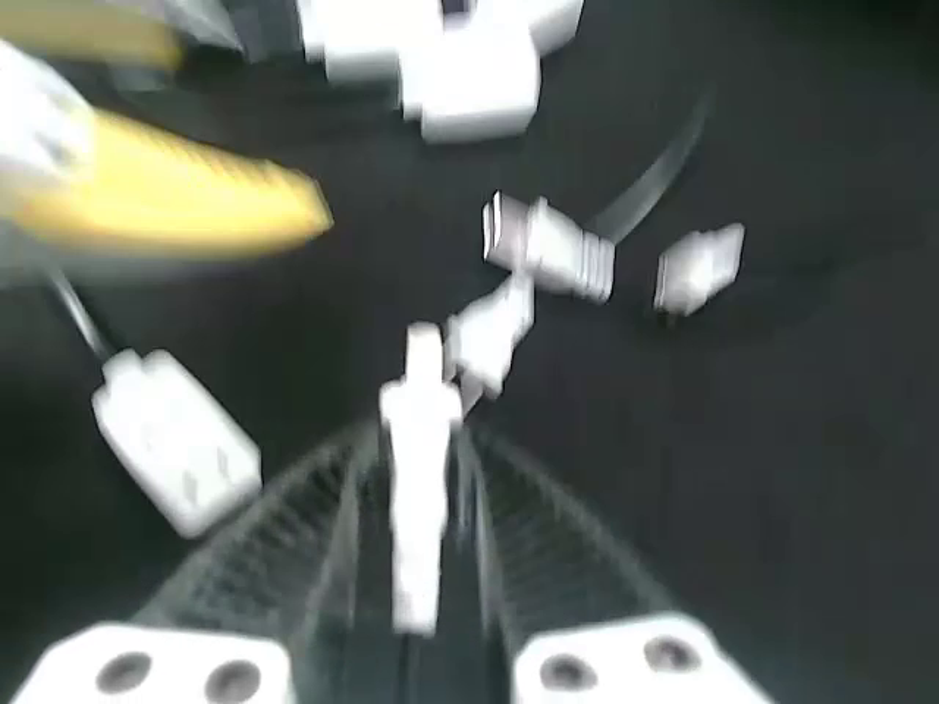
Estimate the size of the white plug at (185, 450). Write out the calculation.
Real size ≈ 6.6 cm
Endpoints: (110, 359), (233, 508)
Apparent size = √((233 − 110)² + (508 − 359)²) = 193 px
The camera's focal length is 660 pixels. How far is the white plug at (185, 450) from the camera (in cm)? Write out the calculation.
Distance = focal length × real size ÷ apparent size = 660 × 6.6 ÷ 193 = 22.6 cm
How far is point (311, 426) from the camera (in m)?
0.237
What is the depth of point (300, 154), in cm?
26.2
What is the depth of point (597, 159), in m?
0.292
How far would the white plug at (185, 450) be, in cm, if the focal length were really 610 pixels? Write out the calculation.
Distance = focal length × real size ÷ apparent size = 610 × 6.6 ÷ 193 = 20.9 cm
